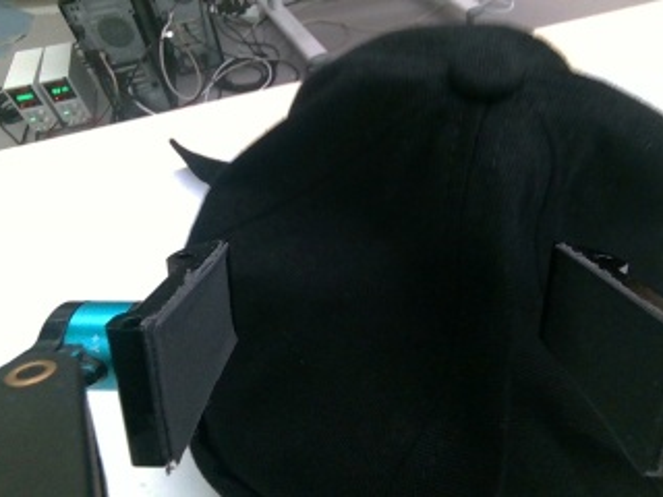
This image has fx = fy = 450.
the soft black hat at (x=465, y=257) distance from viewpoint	103 millimeters
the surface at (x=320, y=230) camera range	126 millimeters
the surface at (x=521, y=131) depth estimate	97 millimeters
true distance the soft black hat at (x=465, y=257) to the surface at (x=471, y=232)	6 millimeters
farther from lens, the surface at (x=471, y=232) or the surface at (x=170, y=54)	The surface at (x=170, y=54)
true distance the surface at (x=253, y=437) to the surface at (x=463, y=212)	78 millimeters
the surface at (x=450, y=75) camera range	101 millimeters
